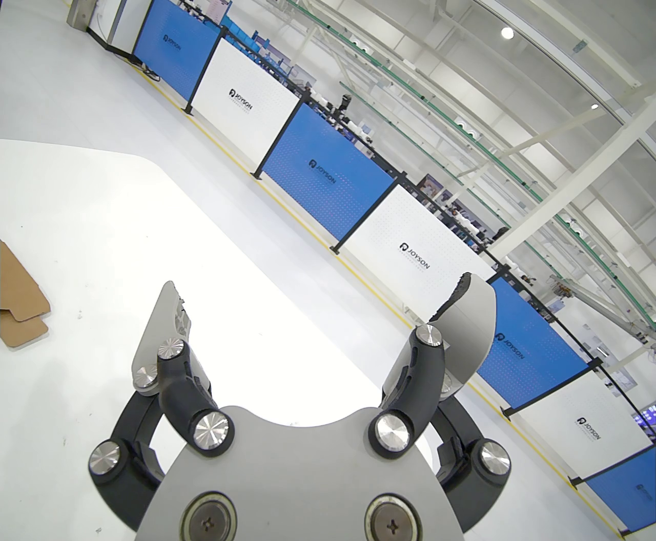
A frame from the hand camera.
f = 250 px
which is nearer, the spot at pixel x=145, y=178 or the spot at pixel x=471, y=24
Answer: the spot at pixel x=145, y=178
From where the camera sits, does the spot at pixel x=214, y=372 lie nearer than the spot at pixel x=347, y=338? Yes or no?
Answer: yes
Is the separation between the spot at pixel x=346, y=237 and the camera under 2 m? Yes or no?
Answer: no
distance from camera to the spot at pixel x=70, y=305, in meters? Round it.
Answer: 0.3 m
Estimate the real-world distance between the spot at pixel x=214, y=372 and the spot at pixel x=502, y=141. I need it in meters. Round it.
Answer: 6.0 m
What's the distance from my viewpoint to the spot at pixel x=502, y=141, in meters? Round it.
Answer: 4.4 m
